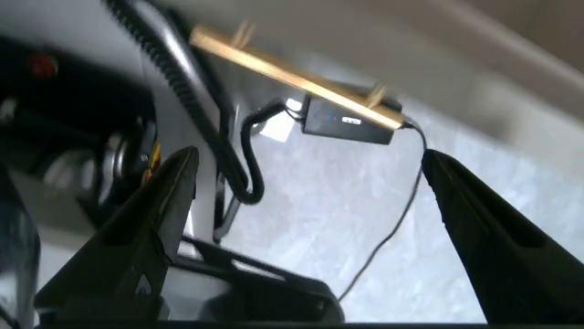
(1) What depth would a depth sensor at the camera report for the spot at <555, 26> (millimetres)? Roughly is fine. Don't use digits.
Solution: Two hundred eighteen millimetres
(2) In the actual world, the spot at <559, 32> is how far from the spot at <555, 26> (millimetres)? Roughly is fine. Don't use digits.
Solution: Seven millimetres
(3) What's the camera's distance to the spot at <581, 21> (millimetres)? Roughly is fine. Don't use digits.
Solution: Two hundred four millimetres
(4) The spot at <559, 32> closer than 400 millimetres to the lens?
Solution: Yes
